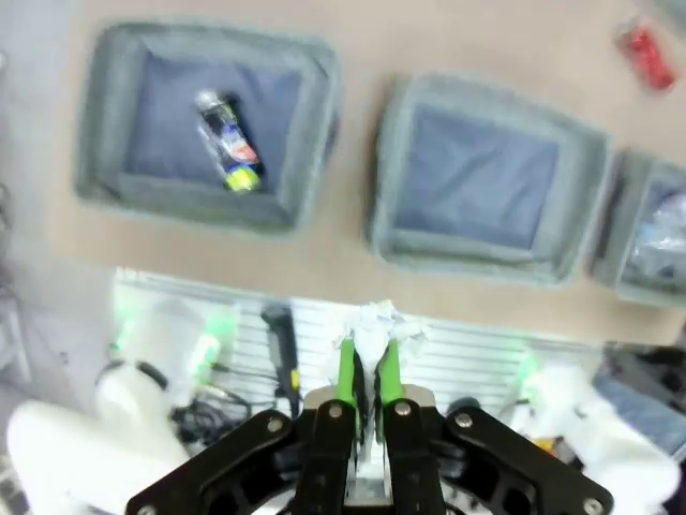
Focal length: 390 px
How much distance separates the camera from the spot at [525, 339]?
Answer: 751 mm
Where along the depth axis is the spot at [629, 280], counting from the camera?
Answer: 536 mm
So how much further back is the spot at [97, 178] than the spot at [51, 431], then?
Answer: 110 mm
